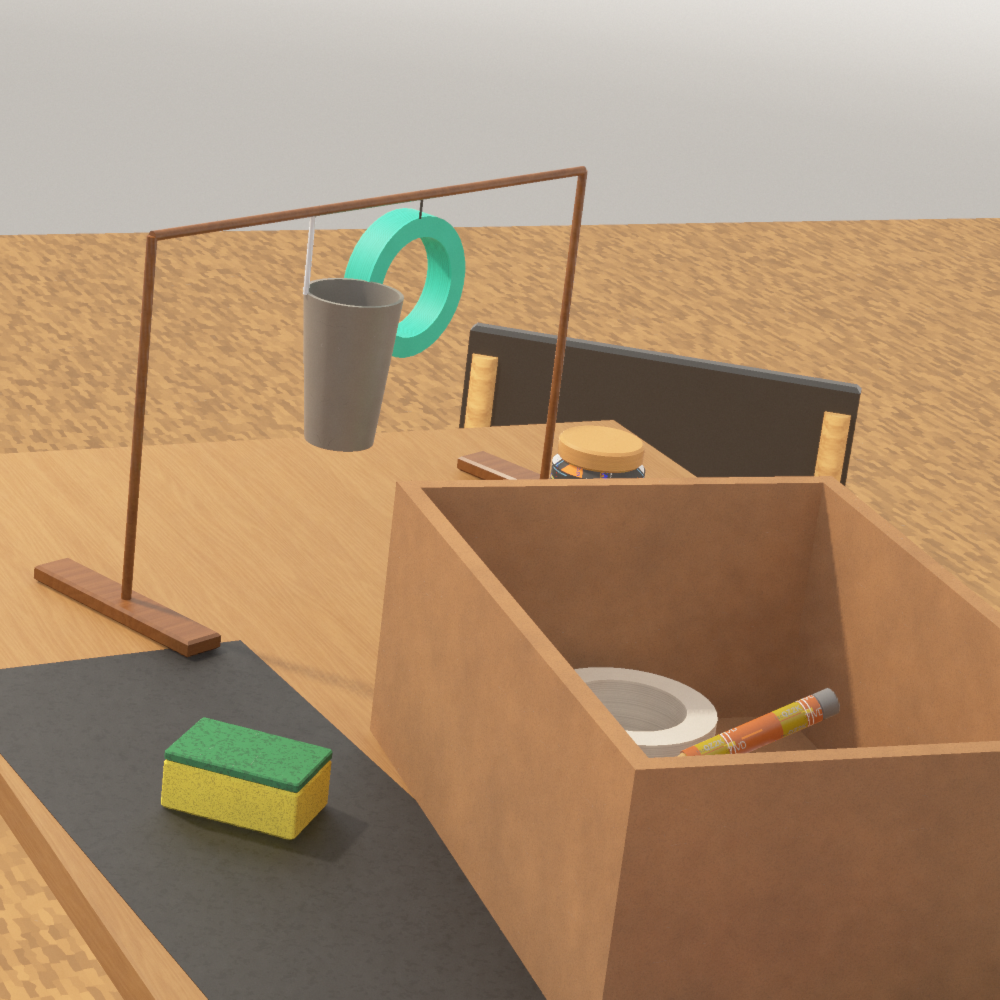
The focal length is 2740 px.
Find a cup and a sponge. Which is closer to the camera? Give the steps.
Cup: at (347, 359), depth: about 191.4 cm
Sponge: at (246, 778), depth: about 159.4 cm
Comparison: 159.4 < 191.4
Answer: sponge
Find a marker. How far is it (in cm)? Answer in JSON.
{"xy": [770, 726], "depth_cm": 163.1}
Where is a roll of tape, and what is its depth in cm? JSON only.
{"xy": [439, 278], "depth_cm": 203.8}
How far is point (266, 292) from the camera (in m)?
5.984
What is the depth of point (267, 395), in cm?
532.2
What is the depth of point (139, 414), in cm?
182.8
